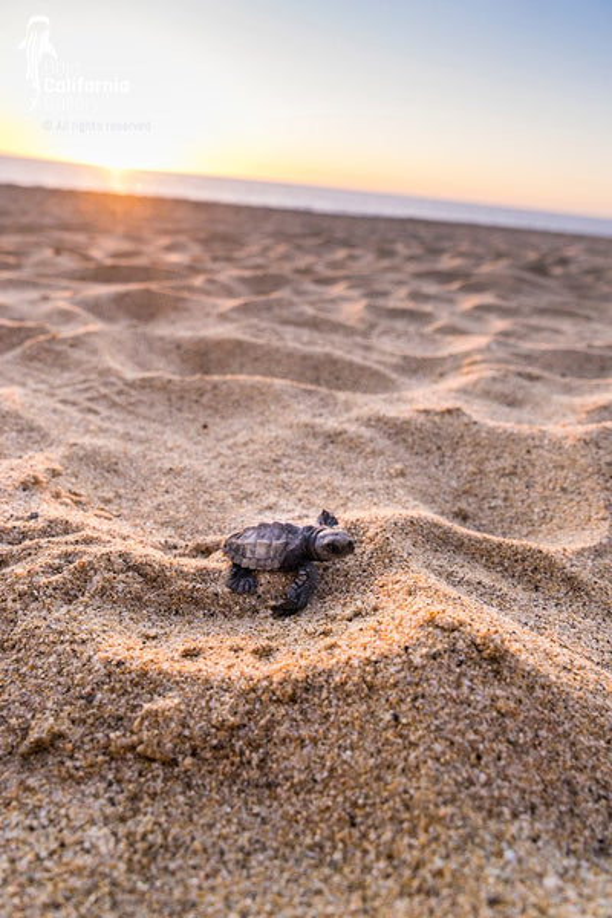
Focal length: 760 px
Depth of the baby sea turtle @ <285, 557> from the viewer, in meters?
0.369 m
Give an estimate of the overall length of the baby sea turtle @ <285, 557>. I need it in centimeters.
6.2 cm
